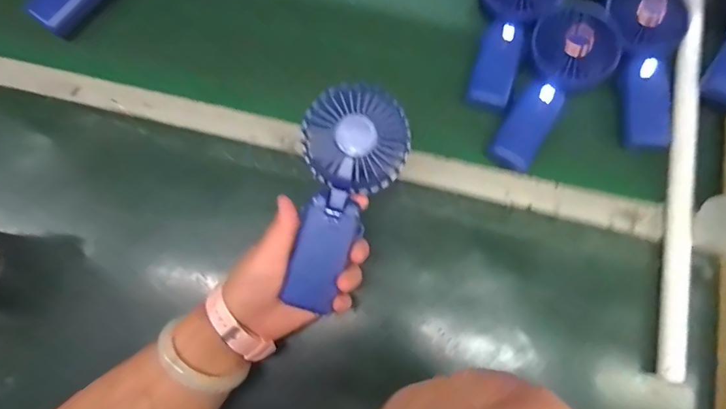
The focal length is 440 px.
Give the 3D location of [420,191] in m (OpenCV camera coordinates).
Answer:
(0.057, -0.012, 0.431)

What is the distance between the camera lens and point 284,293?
0.35m

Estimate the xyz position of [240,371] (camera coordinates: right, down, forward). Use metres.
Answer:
(-0.099, 0.136, 0.365)

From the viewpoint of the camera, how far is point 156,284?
452mm

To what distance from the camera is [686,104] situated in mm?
426

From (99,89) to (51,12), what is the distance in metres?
0.10

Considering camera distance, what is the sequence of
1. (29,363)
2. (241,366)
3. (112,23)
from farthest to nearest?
(112,23) > (29,363) > (241,366)

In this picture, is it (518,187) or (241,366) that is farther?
(518,187)

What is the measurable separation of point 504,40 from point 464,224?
0.20m

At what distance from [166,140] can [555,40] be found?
1.324 feet

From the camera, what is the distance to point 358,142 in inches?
13.19

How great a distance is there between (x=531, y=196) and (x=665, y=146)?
0.481ft

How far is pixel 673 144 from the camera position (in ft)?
1.40

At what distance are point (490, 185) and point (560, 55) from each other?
0.498 ft

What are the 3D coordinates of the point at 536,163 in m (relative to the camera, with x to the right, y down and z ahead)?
(0.174, -0.040, 0.435)

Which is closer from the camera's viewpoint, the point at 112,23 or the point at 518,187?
the point at 518,187

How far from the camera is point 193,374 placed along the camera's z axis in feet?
1.18

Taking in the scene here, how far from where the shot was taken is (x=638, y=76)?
44.6cm

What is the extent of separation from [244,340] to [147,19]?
1.361 ft

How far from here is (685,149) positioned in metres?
0.41

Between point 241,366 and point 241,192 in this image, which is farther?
point 241,192

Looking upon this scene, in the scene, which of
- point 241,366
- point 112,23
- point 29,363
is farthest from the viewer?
point 112,23

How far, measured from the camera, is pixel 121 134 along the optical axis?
0.45m
